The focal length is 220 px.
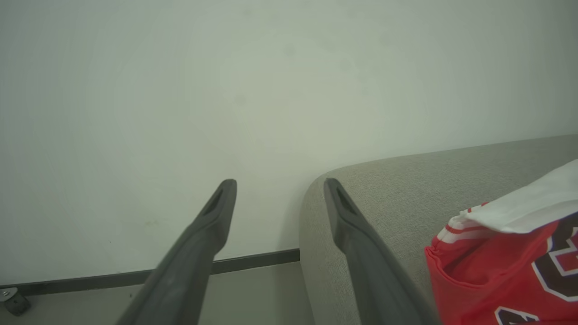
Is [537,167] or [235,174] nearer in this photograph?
[537,167]

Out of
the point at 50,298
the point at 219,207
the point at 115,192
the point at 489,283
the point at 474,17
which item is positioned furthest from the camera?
the point at 50,298

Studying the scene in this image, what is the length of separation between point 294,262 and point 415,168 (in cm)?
42.4

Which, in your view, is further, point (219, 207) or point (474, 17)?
point (474, 17)

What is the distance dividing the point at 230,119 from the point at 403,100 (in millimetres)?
360

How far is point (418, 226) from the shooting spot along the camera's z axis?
260mm

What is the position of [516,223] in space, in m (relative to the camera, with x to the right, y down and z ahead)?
(0.128, 0.024, 0.120)

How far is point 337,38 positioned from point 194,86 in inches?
11.01

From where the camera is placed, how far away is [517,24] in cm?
40.0

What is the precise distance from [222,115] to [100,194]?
1.133ft

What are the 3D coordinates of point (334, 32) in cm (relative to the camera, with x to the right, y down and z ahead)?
(8.1, -27.0, 39.4)

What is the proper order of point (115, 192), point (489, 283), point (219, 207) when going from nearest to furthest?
point (219, 207) → point (489, 283) → point (115, 192)

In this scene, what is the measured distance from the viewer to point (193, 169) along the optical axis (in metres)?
0.490

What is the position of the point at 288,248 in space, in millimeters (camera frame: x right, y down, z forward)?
(-5, 192, 627)

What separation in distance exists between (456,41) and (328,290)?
0.511 m

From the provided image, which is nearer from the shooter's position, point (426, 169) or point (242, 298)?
point (426, 169)

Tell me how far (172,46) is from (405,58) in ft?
1.422

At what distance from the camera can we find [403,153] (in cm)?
51.0

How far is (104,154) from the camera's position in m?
0.454

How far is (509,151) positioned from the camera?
39.7cm

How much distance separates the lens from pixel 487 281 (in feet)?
0.424

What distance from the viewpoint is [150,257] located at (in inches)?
23.24

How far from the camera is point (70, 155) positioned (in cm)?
44.6
